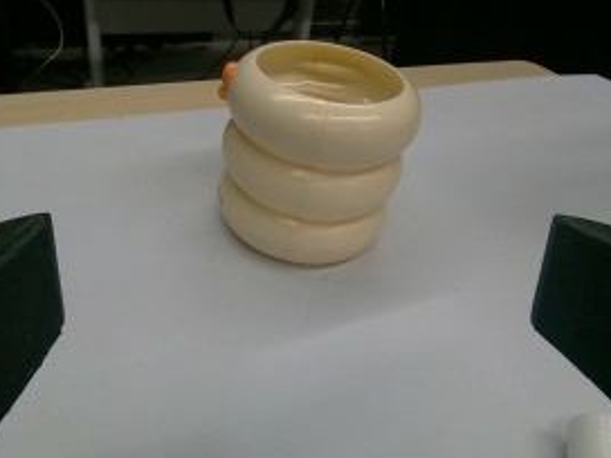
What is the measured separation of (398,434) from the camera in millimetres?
215

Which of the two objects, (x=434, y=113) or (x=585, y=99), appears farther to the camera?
(x=585, y=99)

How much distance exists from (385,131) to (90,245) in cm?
17.0

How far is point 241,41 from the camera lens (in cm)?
219.0

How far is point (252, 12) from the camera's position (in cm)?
126.5

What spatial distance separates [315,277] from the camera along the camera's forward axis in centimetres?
27.8

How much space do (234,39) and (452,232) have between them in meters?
2.063

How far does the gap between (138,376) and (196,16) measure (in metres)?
1.434

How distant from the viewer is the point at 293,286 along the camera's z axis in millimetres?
270

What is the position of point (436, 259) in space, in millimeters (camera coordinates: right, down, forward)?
(81, 19, 310)

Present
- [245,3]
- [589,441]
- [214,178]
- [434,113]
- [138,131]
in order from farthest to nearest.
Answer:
[245,3] → [434,113] → [138,131] → [214,178] → [589,441]

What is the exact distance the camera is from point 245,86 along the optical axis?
0.237m

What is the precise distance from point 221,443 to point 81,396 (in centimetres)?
6.2

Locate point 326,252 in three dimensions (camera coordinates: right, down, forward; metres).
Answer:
(0.011, 0.013, 0.274)

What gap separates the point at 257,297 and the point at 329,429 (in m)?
0.079

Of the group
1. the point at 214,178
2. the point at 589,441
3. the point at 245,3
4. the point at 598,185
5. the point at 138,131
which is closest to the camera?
the point at 589,441

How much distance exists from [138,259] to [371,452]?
15.4 cm

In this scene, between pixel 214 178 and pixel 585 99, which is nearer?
pixel 214 178

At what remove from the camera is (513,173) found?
16.07 inches

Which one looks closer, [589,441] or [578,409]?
[589,441]

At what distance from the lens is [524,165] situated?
16.64 inches

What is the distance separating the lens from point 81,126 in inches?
13.92

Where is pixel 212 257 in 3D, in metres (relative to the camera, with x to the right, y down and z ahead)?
(-0.054, 0.016, 0.275)
